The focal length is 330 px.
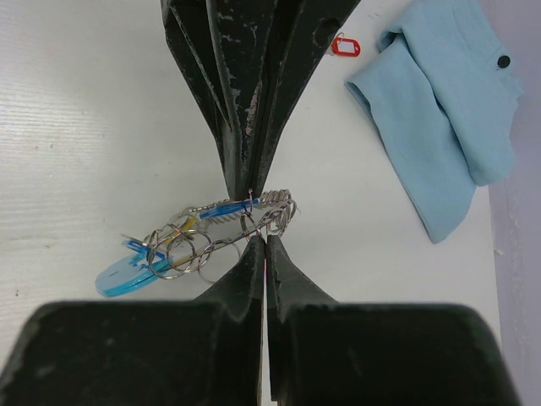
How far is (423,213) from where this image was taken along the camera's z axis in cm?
46.3

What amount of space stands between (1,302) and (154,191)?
140 millimetres

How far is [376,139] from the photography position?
0.439 meters

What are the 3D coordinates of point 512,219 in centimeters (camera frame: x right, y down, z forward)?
(41.1, 2.6, 55.4)

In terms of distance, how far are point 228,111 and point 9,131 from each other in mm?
238

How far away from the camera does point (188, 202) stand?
0.316 meters

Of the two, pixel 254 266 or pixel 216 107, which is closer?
pixel 254 266

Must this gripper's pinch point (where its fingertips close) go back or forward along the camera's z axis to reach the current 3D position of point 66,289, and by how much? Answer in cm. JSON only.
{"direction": "forward", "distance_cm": 11.5}

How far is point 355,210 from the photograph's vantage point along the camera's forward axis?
414 mm

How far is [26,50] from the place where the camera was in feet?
0.861

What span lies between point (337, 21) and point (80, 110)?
0.258 metres

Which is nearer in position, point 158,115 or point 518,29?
point 158,115

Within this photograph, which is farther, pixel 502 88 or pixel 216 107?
pixel 502 88

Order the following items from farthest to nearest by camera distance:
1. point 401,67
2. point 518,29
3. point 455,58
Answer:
point 518,29
point 455,58
point 401,67

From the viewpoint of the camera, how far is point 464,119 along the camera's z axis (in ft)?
1.409

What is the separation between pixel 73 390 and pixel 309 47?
0.328 feet

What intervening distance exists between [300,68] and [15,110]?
0.854ft

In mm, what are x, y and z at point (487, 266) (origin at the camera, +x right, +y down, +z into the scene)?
(361, 103, 544)

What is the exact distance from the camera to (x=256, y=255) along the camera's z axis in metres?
0.114

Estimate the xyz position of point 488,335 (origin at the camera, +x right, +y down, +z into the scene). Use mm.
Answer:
(22, 13, 32)

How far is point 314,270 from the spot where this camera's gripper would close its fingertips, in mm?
244

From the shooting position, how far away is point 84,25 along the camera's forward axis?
0.283m

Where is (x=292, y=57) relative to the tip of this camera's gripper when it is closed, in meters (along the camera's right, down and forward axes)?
(0.008, -0.062, -0.049)

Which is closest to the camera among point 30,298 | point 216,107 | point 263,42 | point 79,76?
point 263,42

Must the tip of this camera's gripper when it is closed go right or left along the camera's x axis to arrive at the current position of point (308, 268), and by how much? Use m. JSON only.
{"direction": "right", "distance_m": 0.045}

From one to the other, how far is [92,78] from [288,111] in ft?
0.797

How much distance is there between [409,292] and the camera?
1.483 feet
